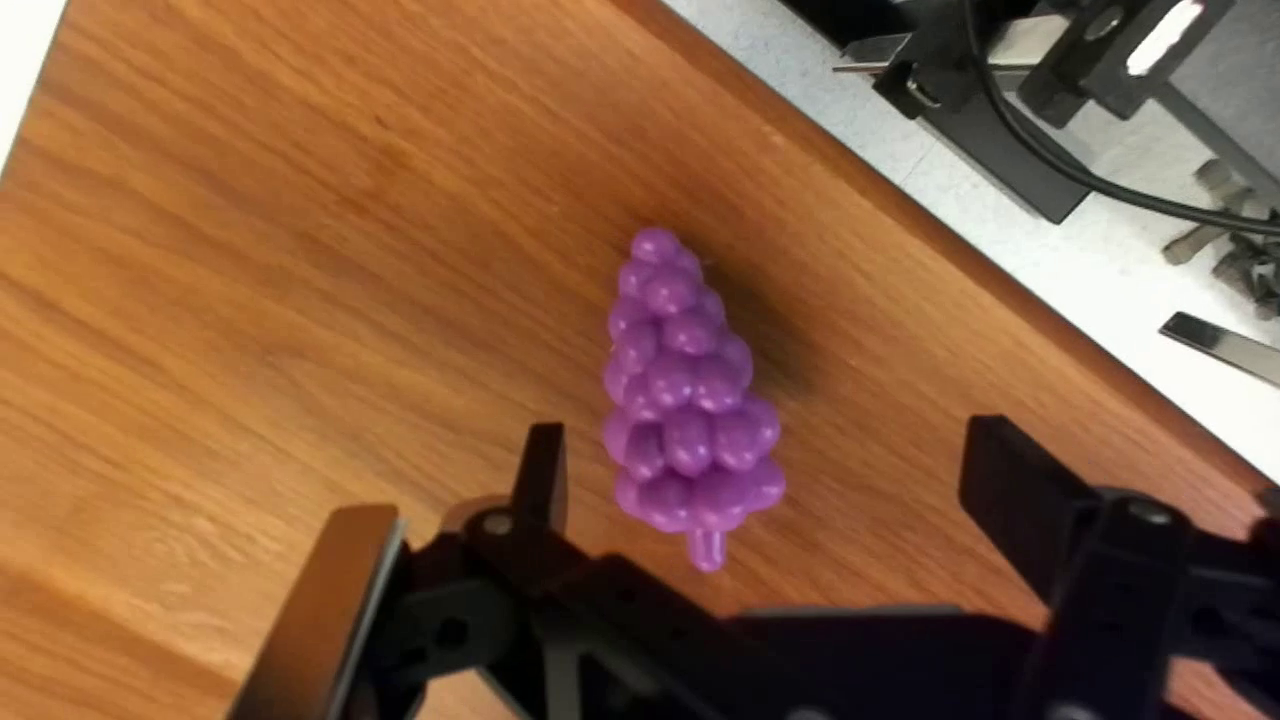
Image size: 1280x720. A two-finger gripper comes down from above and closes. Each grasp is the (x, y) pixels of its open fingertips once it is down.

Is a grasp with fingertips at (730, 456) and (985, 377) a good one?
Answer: No

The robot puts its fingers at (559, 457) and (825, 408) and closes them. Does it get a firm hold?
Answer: Yes

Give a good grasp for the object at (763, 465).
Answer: [[562, 405], [806, 369]]

